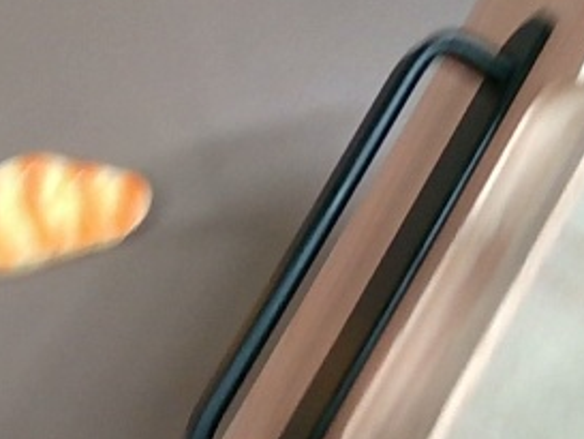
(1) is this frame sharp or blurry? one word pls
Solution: Blurry
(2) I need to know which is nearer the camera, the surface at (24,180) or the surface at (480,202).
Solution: It looks like the surface at (480,202) is nearer.
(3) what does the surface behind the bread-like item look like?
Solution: It's a plain, smooth grey surface.
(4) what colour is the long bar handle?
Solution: The handle is black.
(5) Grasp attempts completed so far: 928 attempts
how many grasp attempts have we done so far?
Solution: We've done 928 grasp attempts so far.
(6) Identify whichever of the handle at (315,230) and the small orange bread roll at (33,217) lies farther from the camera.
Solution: The small orange bread roll is deeper.
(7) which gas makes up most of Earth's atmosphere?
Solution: Nitrogen makes up most of Earth's atmosphere.
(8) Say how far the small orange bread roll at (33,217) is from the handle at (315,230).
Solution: Around 10.0 inches, point to point.
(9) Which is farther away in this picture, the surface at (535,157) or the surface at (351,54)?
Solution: Probably the surface at (351,54).
